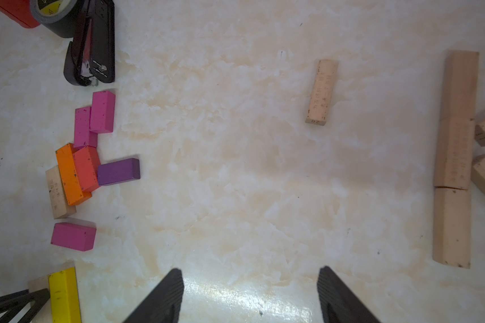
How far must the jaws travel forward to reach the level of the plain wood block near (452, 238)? The plain wood block near (452, 238) is 8.9 cm ahead.
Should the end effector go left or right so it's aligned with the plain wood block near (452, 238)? Right, that's it.
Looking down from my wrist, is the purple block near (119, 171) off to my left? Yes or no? yes
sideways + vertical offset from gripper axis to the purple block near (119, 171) To line the gripper up with the purple block near (119, 171) in its own frame, it should move 18.8 cm left and 3.8 cm down.
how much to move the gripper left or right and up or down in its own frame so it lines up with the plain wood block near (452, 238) In the end effector's frame, pointing the fingers straight at the plain wood block near (452, 238) calls for a shift of 21.7 cm right and 6.3 cm down.
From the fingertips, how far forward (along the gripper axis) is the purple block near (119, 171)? The purple block near (119, 171): 18.4 cm.
